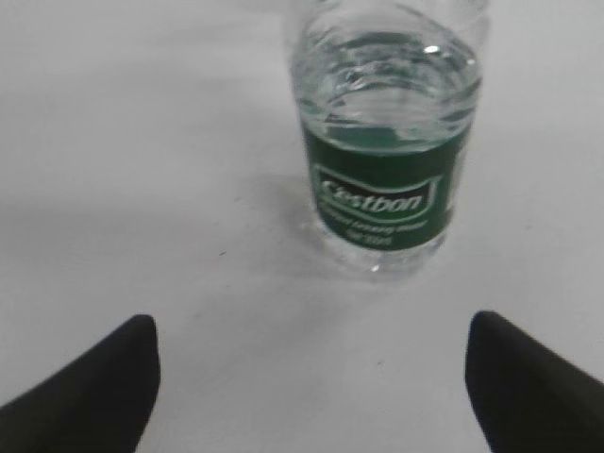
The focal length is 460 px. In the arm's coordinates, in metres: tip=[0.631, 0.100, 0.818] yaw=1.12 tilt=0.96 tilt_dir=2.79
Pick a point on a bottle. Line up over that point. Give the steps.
Bottle: pixel (388, 142)
Spot straight below the gripper: (336, 413)
Offset right in the image ~ 0.027 m
Offset up in the image ~ 0.078 m
Image right, in the arm's axes = (cos(yaw), sin(yaw)) = (cos(1.12), sin(1.12)) = (0.436, 0.900)
Image up, in the arm's axes = (-sin(yaw), cos(yaw)) = (-0.900, 0.436)
Move = offset right * image right + offset up * image up = 0.027 * (0.436, 0.900) + 0.078 * (-0.900, 0.436) = (-0.058, 0.058) m
Target = tip + move = (0.631, 0.100) + (-0.058, 0.058) = (0.573, 0.158) m
Distance to move = sqrt((-0.058)**2 + 0.058**2) = 0.082 m
Already lined up (within 0.02 m)? 0.082 >= 0.02, so no
